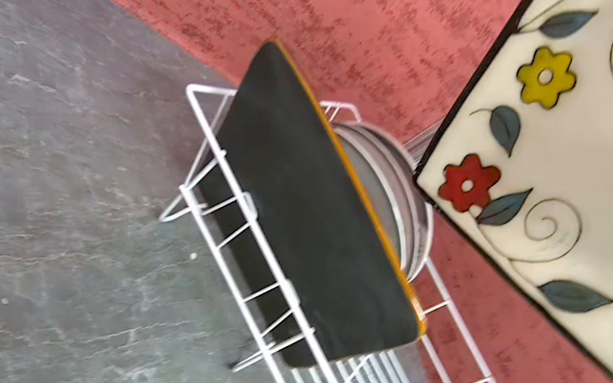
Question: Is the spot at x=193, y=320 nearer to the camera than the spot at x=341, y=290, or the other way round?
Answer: The closer one is the spot at x=341, y=290.

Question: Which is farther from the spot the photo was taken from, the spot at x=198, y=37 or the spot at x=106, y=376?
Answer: The spot at x=198, y=37 is the more distant one.

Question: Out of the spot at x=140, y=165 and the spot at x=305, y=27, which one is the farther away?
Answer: Farther: the spot at x=305, y=27

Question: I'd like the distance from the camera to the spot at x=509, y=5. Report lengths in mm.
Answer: About 697mm.

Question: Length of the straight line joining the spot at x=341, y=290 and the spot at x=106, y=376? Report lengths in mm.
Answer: I get 179mm.

